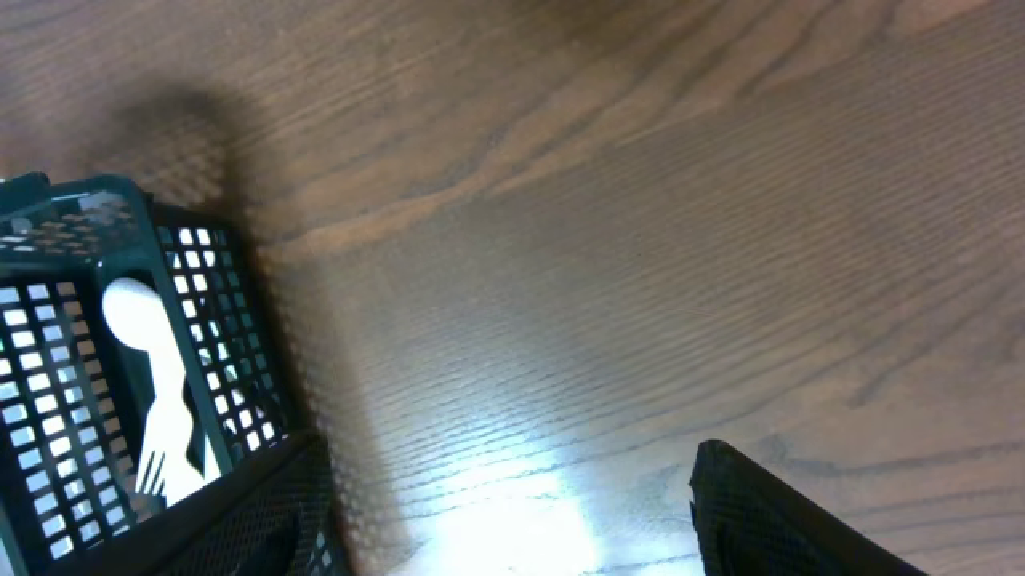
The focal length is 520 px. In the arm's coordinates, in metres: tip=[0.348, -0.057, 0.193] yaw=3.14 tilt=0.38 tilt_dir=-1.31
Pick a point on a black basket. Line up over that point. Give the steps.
Black basket: at (87, 231)
Where the gripper would land: (547, 325)
Gap right in the picture ≈ -0.242 m
Gap up in the picture ≈ 0.053 m
Picture right, in the arm's axes = (cos(yaw), sin(yaw)) = (cos(3.14), sin(3.14)) = (-1.000, 0.002)
Picture up, in the arm's axes = (-sin(yaw), cos(yaw)) = (-0.002, -1.000)
Move = gap right * picture right + gap up * picture up = -0.242 * (-1.000, 0.002) + 0.053 * (-0.002, -1.000) = (0.242, -0.053) m
Target = tip + move = (0.348, -0.057) + (0.242, -0.053) = (0.590, -0.110) m
Distance to move = sqrt(0.242^2 + (-0.053)^2) = 0.248 m
Lined up already (within 0.02 m)? 0.248 >= 0.02, so no
